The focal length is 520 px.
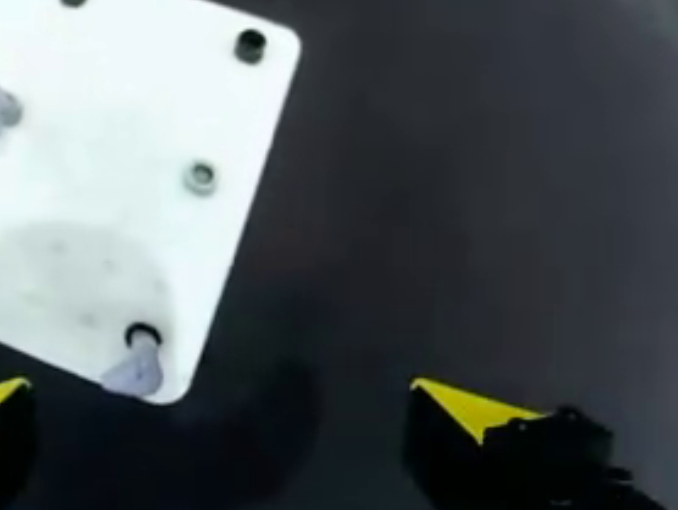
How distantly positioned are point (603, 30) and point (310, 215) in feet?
0.791

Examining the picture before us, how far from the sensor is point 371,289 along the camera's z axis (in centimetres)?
20.0

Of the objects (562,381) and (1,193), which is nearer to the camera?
(1,193)

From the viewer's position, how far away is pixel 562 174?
0.242m

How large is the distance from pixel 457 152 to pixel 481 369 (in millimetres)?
94

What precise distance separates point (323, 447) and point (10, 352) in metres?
0.118

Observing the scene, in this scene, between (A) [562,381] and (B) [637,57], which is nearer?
(A) [562,381]

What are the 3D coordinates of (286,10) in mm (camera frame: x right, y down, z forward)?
(-20, -108, 211)

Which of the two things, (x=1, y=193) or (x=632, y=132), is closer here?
(x=1, y=193)

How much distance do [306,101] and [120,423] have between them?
5.67 inches

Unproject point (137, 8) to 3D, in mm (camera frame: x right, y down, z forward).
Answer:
(-80, -102, 184)

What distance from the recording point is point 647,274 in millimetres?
251

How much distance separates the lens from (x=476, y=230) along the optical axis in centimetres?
22.0

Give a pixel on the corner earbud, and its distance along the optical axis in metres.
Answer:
(135,367), 0.132 metres

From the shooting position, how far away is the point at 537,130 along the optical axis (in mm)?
243

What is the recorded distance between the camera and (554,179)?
9.45 inches

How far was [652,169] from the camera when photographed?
0.881ft

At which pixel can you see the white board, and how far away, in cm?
(106,81), 17.4 cm

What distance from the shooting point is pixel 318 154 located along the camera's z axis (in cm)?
20.2
